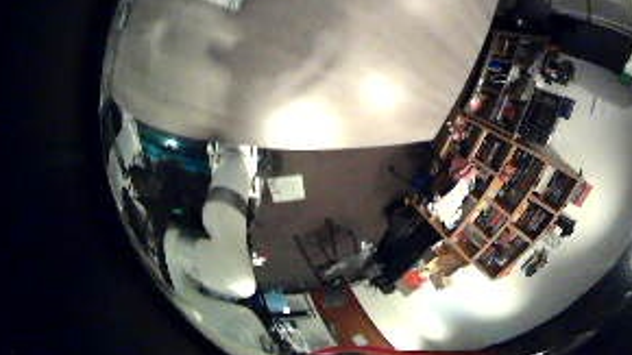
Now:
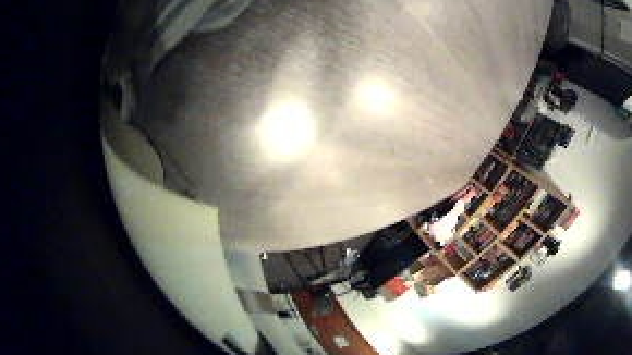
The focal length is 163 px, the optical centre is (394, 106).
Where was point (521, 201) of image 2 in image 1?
[529, 180]
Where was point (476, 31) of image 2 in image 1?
out of view
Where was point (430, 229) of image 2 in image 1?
[433, 209]
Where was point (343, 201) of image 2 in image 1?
[299, 97]
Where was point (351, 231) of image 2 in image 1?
[312, 138]
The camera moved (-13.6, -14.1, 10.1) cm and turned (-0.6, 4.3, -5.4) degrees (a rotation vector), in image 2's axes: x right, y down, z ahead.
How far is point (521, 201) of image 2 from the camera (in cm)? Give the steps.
In image 1: (529, 180)
Lens distortion: too large to triangulate
Depth by eye ≈ 135.0 cm
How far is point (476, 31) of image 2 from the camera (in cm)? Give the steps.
In image 1: out of view, so can't triangulate
Depth by eye ≈ 16.8 cm
